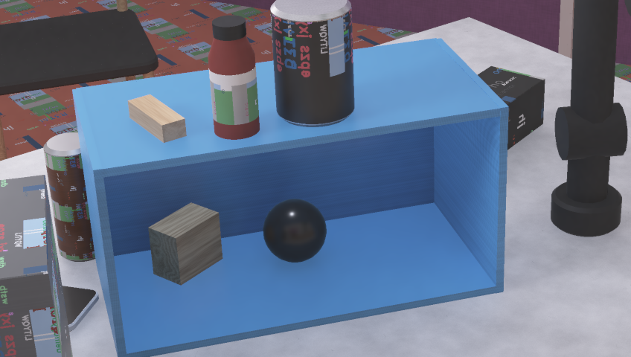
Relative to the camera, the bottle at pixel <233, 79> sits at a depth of 3.9 ft.
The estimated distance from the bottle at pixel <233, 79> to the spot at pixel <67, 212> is 1.0 ft.
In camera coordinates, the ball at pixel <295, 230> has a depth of 4.4 ft.
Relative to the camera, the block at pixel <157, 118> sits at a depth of 4.0 ft.
